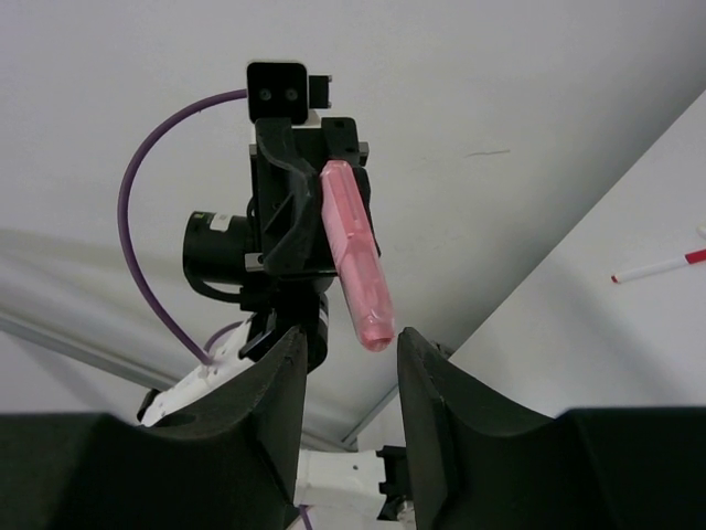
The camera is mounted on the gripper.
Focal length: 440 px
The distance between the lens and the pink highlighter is 0.164 meters.
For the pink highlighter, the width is 0.016 meters.
